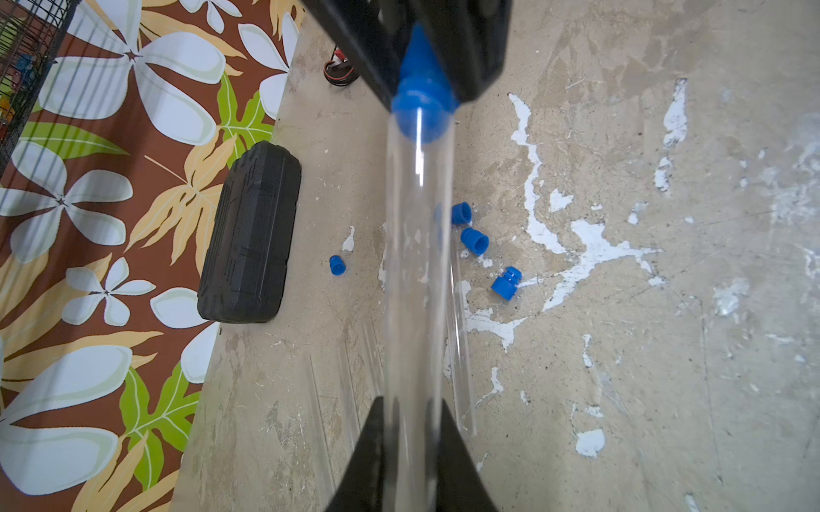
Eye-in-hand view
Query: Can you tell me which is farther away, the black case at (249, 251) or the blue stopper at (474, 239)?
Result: The black case is further away.
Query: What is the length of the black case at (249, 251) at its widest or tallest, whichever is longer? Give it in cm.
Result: Around 24.0 cm long.
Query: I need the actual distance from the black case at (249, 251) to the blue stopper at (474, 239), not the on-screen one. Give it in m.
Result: About 0.298 m.
